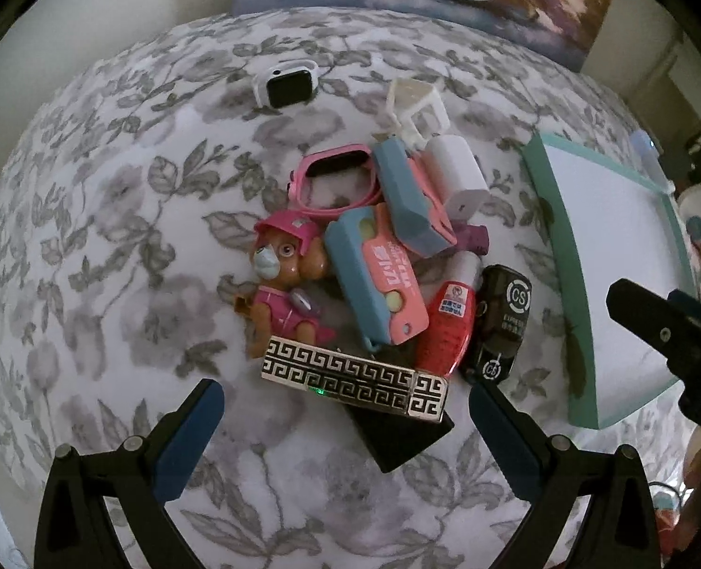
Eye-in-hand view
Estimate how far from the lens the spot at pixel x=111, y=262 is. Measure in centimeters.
I'd estimate 15.8 cm.

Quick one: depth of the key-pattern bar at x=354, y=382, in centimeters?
About 11.1 cm.

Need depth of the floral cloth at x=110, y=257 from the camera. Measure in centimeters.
15.9 cm or so.

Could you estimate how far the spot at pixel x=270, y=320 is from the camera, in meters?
The camera is 0.134 m from the spot at pixel x=270, y=320.

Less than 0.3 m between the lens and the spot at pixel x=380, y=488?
yes

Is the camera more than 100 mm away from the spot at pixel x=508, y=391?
yes

